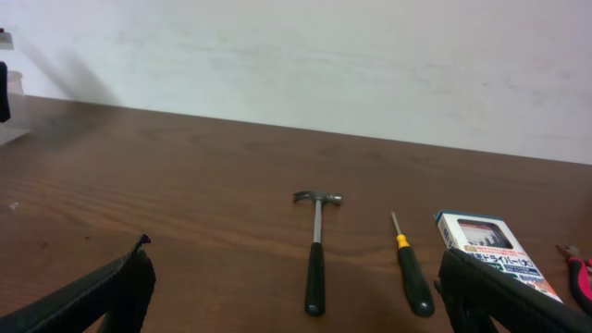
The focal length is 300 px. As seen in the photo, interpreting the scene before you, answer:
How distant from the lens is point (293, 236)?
0.351 metres

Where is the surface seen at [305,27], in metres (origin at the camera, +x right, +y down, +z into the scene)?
(0.022, -0.239, 0.519)

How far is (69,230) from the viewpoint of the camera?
330 mm

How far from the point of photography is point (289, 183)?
17.54 inches

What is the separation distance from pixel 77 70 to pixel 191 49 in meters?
0.265

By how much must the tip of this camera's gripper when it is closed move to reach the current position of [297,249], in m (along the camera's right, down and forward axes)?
(0.005, 0.059, 0.239)

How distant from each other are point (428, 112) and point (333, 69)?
198 mm

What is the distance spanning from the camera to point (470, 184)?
484mm

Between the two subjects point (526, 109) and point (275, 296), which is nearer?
point (275, 296)

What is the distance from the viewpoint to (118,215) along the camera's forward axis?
14.04 inches

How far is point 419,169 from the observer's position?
1.684 ft

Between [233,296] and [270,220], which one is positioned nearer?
[233,296]

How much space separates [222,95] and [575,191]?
64.6cm

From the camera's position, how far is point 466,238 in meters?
0.340

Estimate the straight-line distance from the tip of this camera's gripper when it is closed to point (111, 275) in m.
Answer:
0.050

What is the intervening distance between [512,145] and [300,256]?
0.509m

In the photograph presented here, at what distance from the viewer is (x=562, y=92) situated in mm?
520

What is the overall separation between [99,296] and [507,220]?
1.579 feet

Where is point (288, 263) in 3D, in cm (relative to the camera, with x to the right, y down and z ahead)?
(-0.5, 10.3, 31.6)

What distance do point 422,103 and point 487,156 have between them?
16.9 cm

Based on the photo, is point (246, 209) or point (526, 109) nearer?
point (246, 209)

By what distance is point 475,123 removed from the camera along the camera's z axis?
0.565 metres

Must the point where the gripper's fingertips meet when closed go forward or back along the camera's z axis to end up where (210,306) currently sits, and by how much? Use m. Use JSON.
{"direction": "forward", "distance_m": 0.171}

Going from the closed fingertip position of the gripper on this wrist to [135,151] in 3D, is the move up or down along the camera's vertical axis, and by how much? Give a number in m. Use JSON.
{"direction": "up", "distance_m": 0.058}

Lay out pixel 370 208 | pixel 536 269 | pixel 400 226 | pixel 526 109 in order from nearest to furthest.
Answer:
pixel 536 269, pixel 400 226, pixel 370 208, pixel 526 109

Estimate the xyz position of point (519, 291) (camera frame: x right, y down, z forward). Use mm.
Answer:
(51, 29, 67)

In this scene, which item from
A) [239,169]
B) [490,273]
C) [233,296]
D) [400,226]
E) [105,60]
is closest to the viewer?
[490,273]
